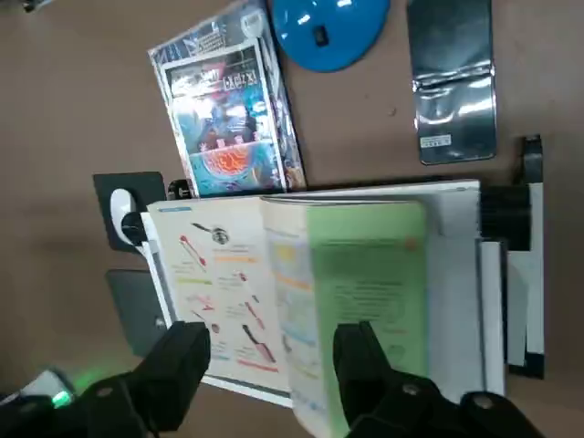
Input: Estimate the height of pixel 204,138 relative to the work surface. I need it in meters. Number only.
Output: 0.035
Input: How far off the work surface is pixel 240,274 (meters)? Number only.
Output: 0.126
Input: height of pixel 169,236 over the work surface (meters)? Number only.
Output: 0.130
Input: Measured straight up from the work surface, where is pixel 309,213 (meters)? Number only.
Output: 0.174
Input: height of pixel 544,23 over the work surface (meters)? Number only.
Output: 0.000
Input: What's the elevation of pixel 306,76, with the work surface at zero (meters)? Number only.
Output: 0.000
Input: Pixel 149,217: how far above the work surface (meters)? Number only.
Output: 0.128
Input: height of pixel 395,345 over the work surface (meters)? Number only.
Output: 0.171
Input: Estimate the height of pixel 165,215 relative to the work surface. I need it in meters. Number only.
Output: 0.132
